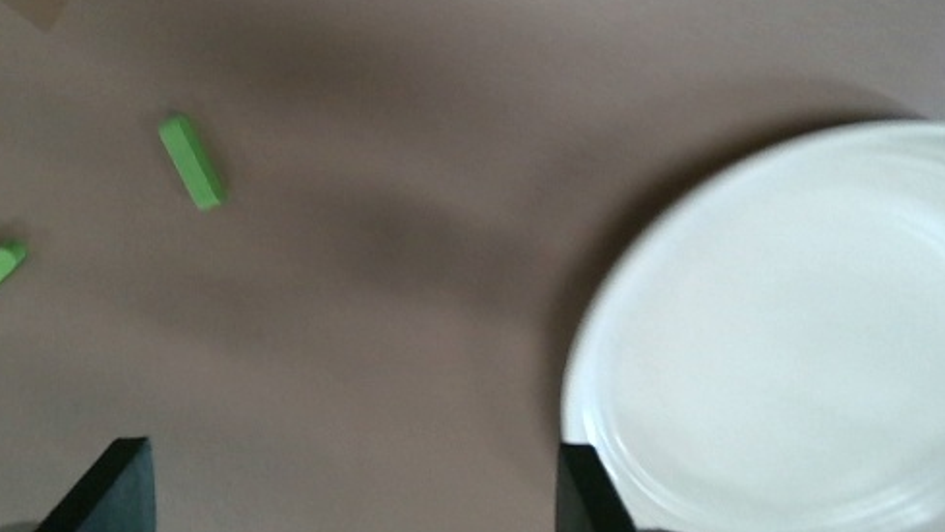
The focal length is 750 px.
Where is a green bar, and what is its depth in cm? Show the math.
Location: (180, 140)
Endpoints: (170, 117), (214, 205)
Span in pixels = sqrt((214 - 170)^2 + (205 - 117)^2) = 98 px
Real span ≈ 3.3 cm
Depth = focal length * real span / span in pixels = 750 * 3.3 / 98 = 25.3 cm
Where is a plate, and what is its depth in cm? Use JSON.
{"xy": [795, 378], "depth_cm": 28.0}
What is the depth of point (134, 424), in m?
0.293
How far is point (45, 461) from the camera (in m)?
0.299
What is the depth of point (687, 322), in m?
0.270
